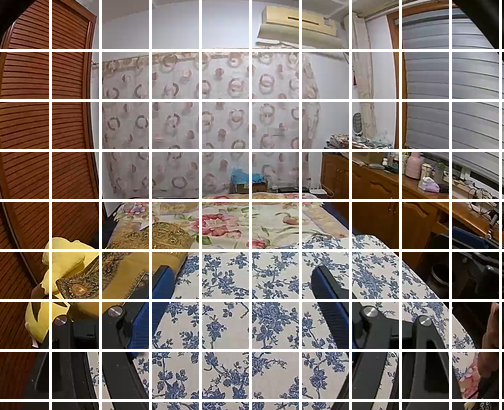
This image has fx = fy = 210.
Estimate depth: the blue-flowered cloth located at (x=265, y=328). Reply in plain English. The depth is 284 millimetres.
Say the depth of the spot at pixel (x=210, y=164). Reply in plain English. The spot at pixel (x=210, y=164) sits about 2091 millimetres away.
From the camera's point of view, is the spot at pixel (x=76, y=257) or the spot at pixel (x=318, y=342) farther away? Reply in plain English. The more distant is the spot at pixel (x=76, y=257).
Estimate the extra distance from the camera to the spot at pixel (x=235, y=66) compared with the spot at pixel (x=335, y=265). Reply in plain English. I'd say 1330 millimetres.
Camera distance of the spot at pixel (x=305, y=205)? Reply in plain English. Its depth is about 1441 millimetres.
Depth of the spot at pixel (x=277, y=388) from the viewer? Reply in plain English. Maybe 188 millimetres.
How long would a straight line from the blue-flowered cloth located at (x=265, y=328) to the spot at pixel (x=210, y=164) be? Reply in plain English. Around 1955 millimetres.
